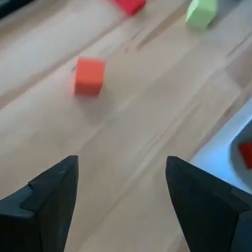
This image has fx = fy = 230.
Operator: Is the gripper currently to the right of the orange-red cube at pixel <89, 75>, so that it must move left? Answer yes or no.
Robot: yes
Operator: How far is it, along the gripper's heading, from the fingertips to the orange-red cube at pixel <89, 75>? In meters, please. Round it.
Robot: 0.15 meters
